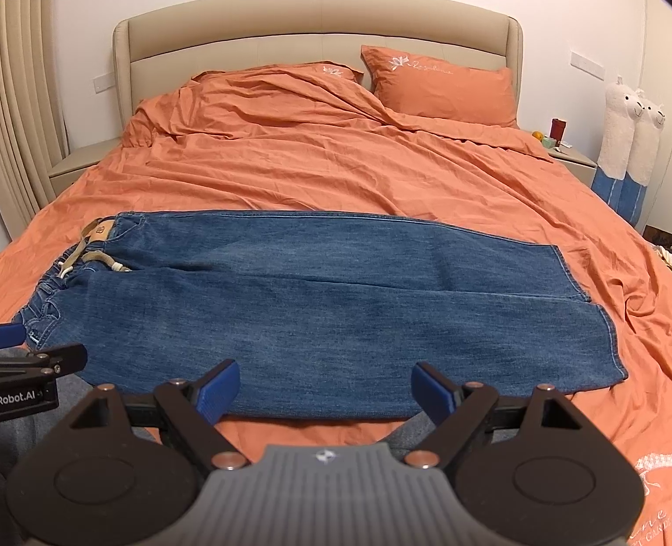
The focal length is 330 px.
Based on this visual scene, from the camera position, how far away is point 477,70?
1.124m

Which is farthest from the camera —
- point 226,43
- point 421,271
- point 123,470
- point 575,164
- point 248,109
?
point 575,164

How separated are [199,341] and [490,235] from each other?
0.520m

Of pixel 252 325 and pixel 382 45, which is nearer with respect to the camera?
pixel 252 325

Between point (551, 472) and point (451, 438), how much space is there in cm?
2.5

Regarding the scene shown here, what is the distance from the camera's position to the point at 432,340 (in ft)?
1.214

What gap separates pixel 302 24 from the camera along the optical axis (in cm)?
109.6

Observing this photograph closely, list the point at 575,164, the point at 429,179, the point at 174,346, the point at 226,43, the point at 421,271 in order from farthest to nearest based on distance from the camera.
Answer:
the point at 575,164
the point at 226,43
the point at 429,179
the point at 421,271
the point at 174,346

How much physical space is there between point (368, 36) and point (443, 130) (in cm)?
61.5

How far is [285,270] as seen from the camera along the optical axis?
1.584 ft

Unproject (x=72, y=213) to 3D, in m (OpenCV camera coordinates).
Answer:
(-0.644, -0.154, 0.595)

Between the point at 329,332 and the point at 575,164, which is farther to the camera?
the point at 575,164

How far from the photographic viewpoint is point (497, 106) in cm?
110.4

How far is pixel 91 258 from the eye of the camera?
17.64 inches

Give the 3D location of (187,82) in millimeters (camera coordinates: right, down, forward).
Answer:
(-591, -781, 1057)

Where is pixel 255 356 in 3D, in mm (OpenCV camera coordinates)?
(-93, 95, 358)

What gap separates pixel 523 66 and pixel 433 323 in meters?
1.669

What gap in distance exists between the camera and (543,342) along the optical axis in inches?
14.35

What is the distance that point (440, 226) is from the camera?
0.572m

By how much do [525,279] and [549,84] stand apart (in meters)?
1.596

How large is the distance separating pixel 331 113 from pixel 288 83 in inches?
7.84

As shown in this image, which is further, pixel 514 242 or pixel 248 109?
pixel 248 109

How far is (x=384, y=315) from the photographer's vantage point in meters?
0.392
